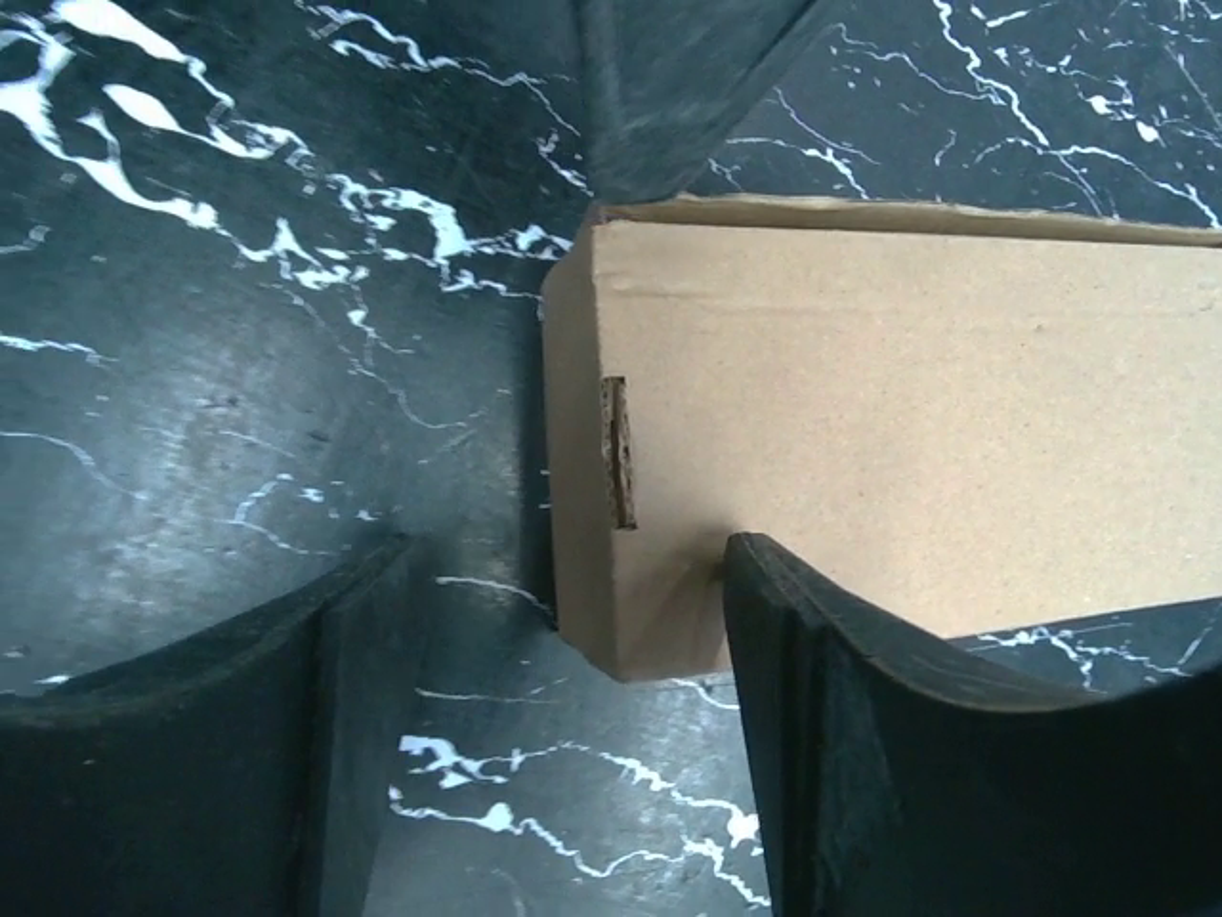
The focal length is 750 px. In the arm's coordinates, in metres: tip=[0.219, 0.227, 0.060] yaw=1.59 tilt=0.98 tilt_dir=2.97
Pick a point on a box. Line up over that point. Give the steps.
Box: pixel (961, 402)
Going straight down, the gripper lands at: (526, 543)
Offset right in the picture ≈ 0.090 m
Offset up in the picture ≈ 0.033 m
Picture right, in the arm's axes = (cos(yaw), sin(yaw)) = (cos(1.59), sin(1.59)) = (-0.019, 1.000)
Picture up, in the arm's axes = (-sin(yaw), cos(yaw)) = (-1.000, -0.019)
Move = offset right · picture right + offset up · picture up = 0.090 · (-0.019, 1.000) + 0.033 · (-1.000, -0.019) = (-0.035, 0.089) m
Goal = tip + move = (0.219, 0.227) + (-0.035, 0.089) = (0.184, 0.316) m
Length of the move = √((-0.035)² + 0.089²) = 0.096 m
Lined up before the move (within 0.02 m)? 0.096 ≥ 0.02, so no
